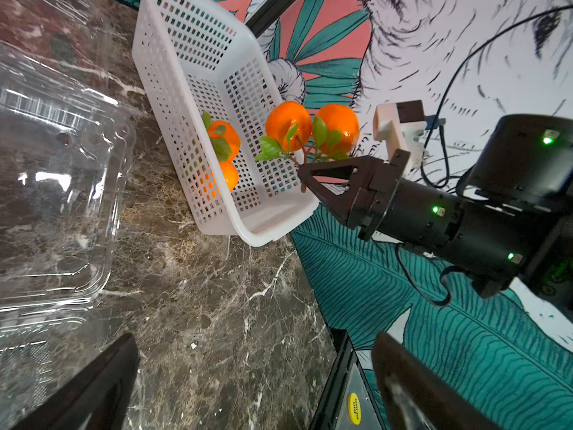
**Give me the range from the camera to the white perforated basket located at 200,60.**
452mm

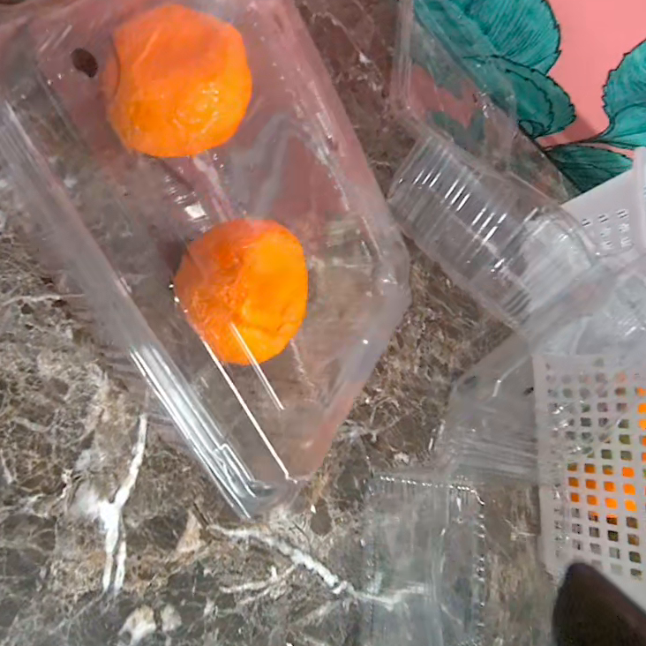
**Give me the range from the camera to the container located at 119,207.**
245mm

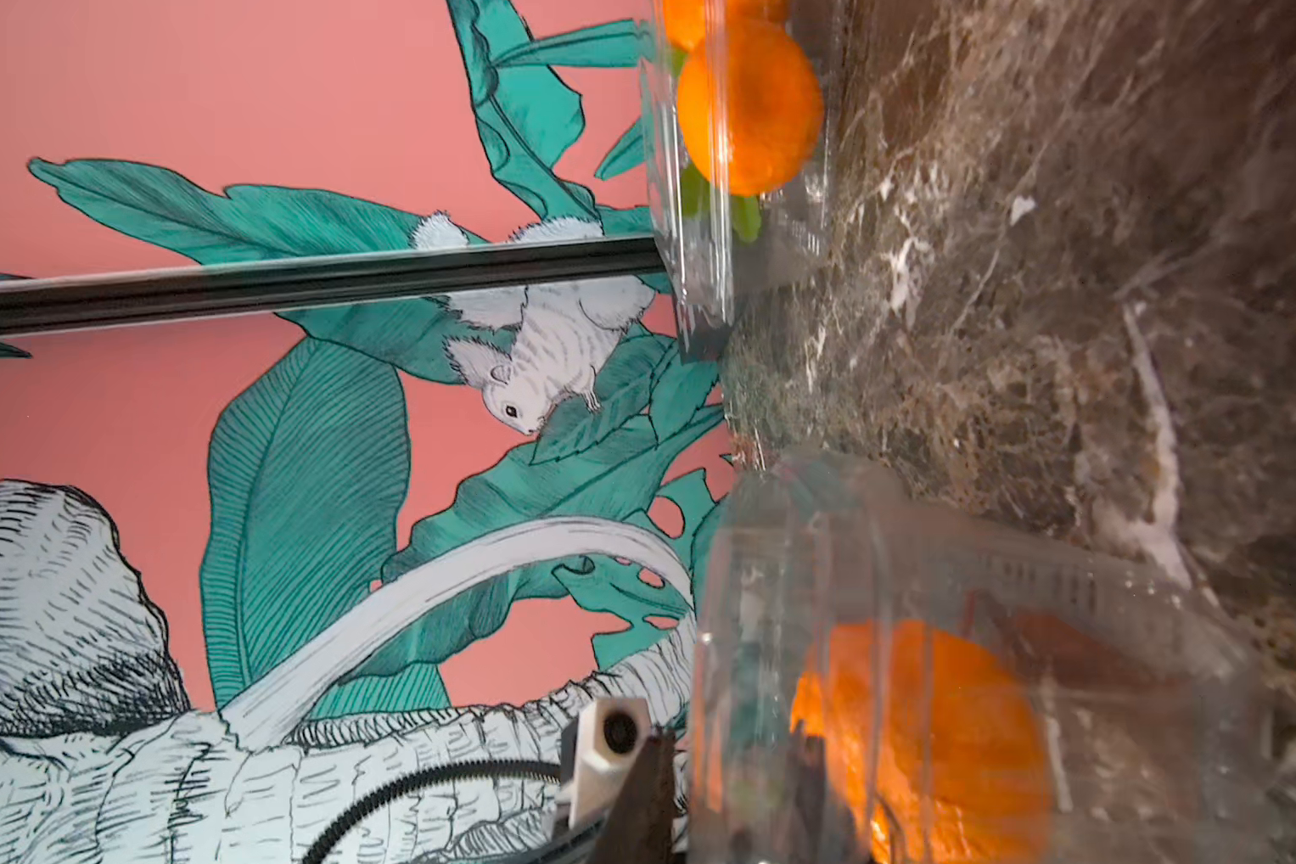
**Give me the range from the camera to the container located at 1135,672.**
127mm

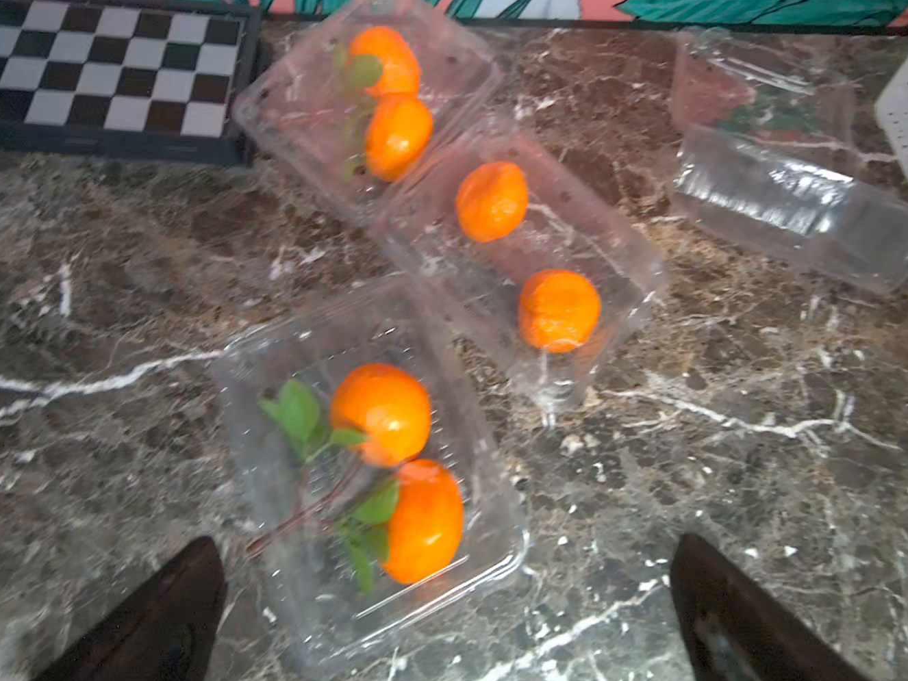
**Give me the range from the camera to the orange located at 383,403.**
269mm

